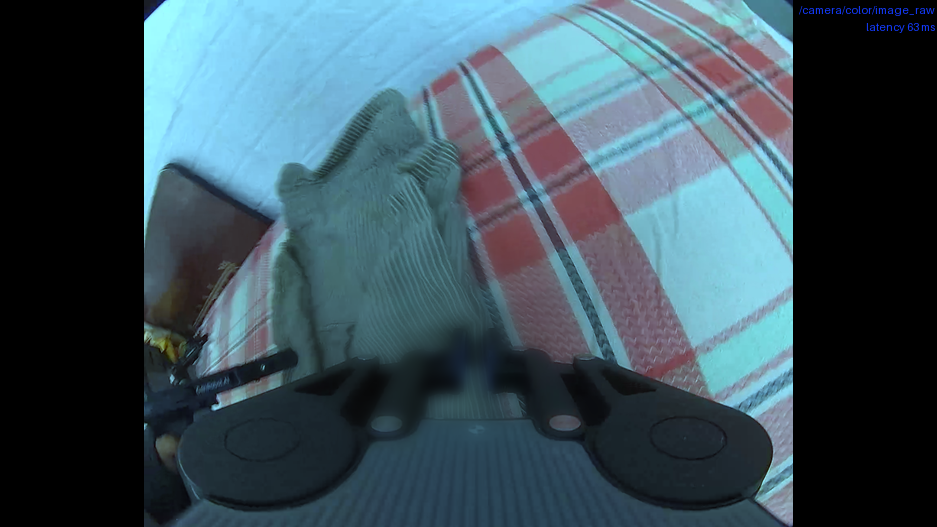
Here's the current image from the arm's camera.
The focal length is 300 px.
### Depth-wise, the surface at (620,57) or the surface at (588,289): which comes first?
the surface at (588,289)

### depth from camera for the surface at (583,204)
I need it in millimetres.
roughly 165 millimeters

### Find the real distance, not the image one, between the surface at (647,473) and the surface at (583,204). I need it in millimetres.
roughly 148 millimeters

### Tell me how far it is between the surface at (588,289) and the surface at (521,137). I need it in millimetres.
roughly 120 millimeters

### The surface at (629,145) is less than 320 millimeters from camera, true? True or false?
true

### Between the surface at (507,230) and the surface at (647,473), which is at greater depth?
the surface at (507,230)

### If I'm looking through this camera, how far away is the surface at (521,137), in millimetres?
roughly 204 millimeters

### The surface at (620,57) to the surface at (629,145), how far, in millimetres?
roughly 92 millimeters

